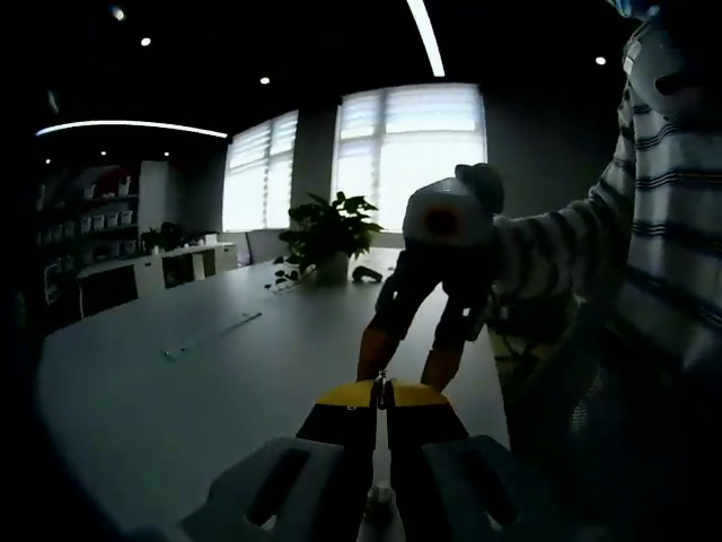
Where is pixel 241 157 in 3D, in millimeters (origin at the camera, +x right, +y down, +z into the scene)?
(-2347, -2042, 3241)

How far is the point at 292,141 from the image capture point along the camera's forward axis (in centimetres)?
284.9

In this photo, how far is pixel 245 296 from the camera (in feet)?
2.356

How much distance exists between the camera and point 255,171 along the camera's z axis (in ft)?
10.460

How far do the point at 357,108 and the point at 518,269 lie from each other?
3.111 m

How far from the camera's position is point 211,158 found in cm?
346.3

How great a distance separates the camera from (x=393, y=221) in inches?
103.21

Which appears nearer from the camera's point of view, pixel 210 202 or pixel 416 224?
pixel 416 224

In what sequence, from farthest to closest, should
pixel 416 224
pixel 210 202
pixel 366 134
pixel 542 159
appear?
1. pixel 210 202
2. pixel 366 134
3. pixel 542 159
4. pixel 416 224

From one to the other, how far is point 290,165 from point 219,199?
5.806ft

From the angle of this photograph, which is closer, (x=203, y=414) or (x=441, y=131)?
(x=203, y=414)

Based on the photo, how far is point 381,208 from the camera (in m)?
2.633

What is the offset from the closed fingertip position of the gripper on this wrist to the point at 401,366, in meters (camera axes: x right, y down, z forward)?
(0.035, 0.095, 0.275)

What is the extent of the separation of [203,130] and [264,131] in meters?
1.253

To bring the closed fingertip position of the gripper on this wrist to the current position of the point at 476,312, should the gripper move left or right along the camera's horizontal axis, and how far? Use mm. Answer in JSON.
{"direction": "right", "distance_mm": 74}

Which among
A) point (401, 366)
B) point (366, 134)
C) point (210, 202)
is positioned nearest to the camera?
point (401, 366)

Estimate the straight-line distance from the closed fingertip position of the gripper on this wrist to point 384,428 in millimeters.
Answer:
185

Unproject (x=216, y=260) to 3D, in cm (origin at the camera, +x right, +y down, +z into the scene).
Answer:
(-209.0, -21.1, 255.3)

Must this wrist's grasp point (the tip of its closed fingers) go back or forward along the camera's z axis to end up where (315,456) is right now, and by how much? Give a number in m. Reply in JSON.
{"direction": "back", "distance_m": 0.065}

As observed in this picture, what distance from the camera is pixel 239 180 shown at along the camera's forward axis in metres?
3.328

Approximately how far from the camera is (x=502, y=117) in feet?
6.309

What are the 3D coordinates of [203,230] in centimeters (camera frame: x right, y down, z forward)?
(-349.4, -91.2, 377.2)

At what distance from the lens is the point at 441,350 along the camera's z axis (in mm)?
158

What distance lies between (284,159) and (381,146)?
149.0 cm

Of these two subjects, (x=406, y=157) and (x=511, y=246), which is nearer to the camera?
(x=511, y=246)

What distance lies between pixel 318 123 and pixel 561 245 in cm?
323.5

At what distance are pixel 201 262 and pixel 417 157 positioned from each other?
10.347 ft
